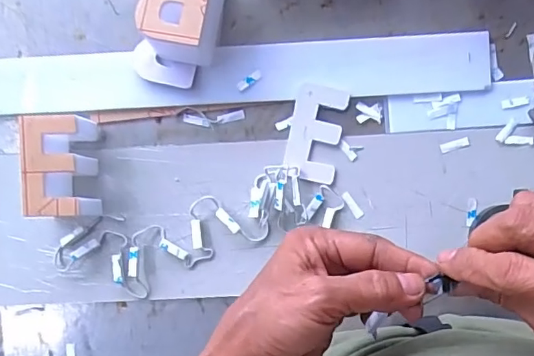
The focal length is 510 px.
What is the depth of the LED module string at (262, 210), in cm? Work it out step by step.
Edges: (61, 274), (337, 192)
Actual size ≈ 25.7 cm
Size in pixels = √((337 - 61)² + (274 - 192)²) = 288 px
Depth = focal length × actual size / size in pixels = 510 × 25.7 / 288 = 45.5 cm
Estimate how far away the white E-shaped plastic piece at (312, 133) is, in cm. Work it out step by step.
Edges: (324, 86), (306, 180)
Actual size ≈ 8.5 cm
Size in pixels = √((324 - 306)² + (180 - 86)²) = 96 px
Depth = focal length × actual size / size in pixels = 510 × 8.5 / 96 = 45.2 cm
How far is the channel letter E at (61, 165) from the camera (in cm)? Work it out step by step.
Edges: (60, 114), (60, 217)
Actual size ≈ 8.9 cm
Size in pixels = 217 - 114 = 103 px
Depth = focal length × actual size / size in pixels = 510 × 8.9 / 103 = 44.1 cm
